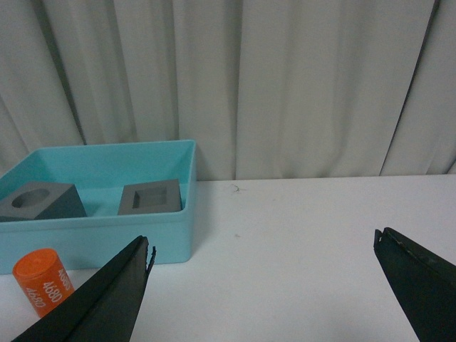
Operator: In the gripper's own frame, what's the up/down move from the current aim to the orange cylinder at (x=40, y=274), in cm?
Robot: 18.6 centimeters down.
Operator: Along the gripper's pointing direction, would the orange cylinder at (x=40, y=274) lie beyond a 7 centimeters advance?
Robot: Yep.
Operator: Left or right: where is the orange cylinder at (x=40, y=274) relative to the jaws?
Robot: Left.
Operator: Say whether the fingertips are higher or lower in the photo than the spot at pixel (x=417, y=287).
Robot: Higher.
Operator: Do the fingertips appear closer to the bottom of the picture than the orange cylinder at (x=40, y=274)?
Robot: Nope.
